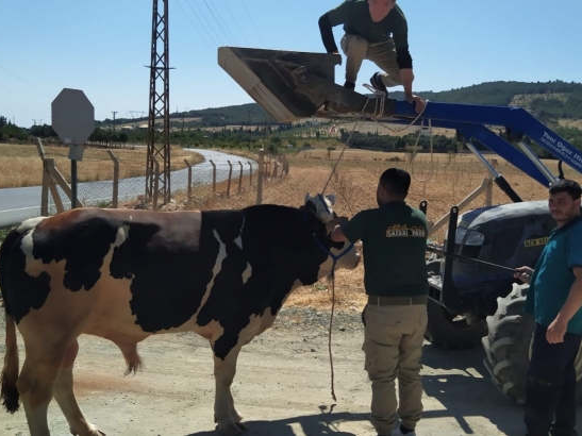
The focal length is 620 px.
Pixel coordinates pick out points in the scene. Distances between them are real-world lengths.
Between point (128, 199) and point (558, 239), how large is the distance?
793 inches

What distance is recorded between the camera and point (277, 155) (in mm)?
29586

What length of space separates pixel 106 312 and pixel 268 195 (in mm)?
16033

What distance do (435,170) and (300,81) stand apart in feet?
99.0

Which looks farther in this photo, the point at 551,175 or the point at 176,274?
the point at 551,175

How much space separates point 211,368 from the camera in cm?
674

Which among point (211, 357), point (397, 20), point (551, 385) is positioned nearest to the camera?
point (551, 385)

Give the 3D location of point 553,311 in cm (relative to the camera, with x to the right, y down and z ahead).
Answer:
(191, 68, 453)

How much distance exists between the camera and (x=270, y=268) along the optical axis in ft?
17.6

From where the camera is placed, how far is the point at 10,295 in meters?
4.65

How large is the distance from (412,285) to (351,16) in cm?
256

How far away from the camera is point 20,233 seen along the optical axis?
475cm

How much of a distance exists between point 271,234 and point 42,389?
219cm

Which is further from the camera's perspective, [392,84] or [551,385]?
[392,84]

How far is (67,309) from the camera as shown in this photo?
180 inches

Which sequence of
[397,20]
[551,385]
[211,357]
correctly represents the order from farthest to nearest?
[211,357] → [397,20] → [551,385]

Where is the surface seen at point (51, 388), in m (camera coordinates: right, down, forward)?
(-1.75, 1.25, 4.59)

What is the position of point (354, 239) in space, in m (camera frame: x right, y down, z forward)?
(0.50, 0.17, 4.86)

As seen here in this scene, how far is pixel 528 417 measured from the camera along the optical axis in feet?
15.6

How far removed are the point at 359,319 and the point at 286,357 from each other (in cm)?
189

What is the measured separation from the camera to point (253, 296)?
208 inches

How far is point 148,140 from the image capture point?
841 inches

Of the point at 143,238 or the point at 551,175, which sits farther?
the point at 551,175
